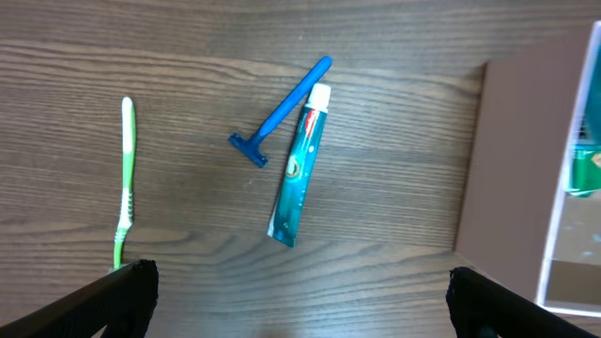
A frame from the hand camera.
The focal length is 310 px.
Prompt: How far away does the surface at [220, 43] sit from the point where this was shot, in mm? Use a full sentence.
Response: The distance from the camera to the surface at [220, 43] comes out to 269 mm.

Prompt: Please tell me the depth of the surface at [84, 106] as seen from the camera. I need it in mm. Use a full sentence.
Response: The depth at the surface at [84, 106] is 269 mm.

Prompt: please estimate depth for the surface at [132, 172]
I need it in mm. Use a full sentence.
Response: The surface at [132, 172] is at a depth of 277 mm.

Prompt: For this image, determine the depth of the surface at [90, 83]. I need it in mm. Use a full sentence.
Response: By my estimate, the surface at [90, 83] is 268 mm from the camera.

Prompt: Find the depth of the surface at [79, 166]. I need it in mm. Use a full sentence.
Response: The camera sees the surface at [79, 166] at a depth of 274 mm.

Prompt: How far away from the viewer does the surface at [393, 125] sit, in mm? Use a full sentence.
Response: From the lens, the surface at [393, 125] is about 284 mm away.

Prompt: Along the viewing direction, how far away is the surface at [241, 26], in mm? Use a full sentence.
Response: The range from the camera to the surface at [241, 26] is 269 mm.

